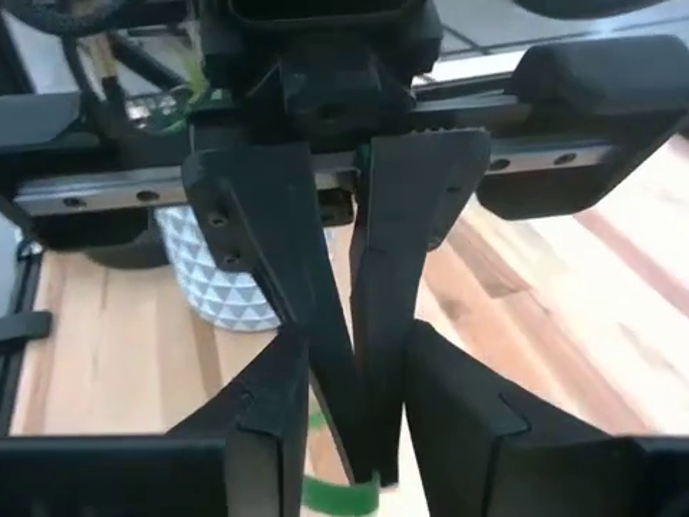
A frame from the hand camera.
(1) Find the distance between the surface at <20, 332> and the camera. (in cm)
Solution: 34.4 cm
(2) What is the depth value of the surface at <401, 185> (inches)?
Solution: 4.4 in
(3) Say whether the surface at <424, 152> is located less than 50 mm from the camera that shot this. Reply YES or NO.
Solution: NO
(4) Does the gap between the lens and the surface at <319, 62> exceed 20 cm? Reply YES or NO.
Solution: NO
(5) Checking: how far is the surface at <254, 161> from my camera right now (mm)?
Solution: 106 mm
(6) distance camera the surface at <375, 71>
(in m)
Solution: 0.116 m
